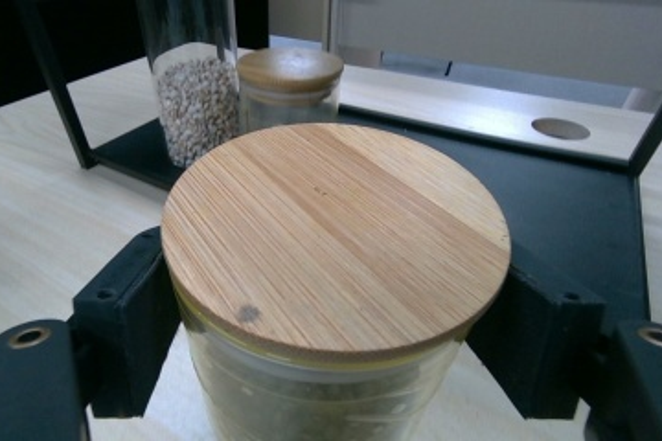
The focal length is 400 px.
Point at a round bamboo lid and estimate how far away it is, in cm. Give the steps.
Pixel: (337, 234)
Endpoints: (164, 243), (508, 243)
Size in pixels = 508 - 164 = 344 px
Actual size ≈ 6.7 cm
Depth = focal length · actual size / size in pixels = 400 · 6.7 / 344 = 7.8 cm
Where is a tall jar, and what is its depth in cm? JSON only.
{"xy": [188, 26], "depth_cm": 28.7}
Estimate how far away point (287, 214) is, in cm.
8.3
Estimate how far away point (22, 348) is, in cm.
6.2
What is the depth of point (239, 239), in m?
0.078
